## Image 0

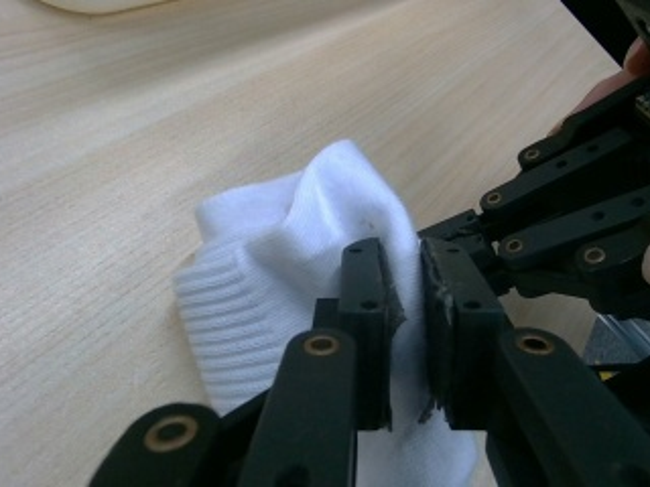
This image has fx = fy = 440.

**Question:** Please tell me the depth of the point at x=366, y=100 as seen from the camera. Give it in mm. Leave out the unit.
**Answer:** 207

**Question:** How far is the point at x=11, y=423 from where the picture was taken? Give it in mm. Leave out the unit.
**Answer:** 113

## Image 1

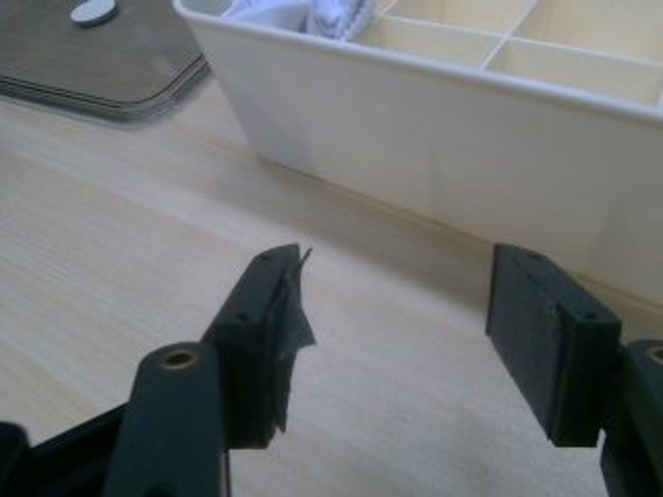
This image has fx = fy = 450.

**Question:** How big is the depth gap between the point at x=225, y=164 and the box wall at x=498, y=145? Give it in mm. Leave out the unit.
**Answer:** 101

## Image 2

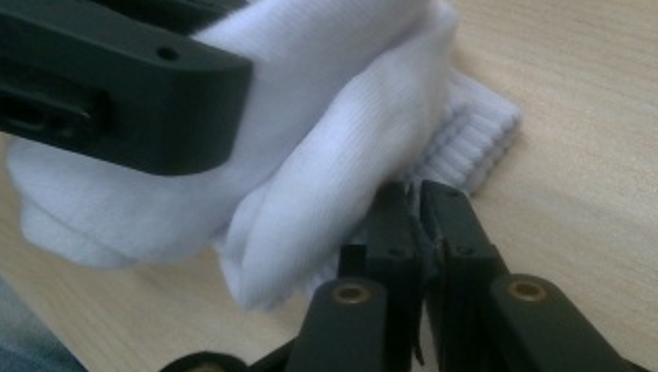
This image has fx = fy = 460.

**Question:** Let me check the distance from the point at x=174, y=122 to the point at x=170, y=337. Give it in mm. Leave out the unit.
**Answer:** 97

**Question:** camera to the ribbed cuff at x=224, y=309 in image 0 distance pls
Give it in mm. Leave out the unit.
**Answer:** 93

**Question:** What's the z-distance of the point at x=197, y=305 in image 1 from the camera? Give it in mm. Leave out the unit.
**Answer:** 183

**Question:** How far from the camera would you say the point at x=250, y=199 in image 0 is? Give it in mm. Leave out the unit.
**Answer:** 105

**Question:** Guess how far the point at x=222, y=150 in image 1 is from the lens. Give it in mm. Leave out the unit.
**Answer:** 239

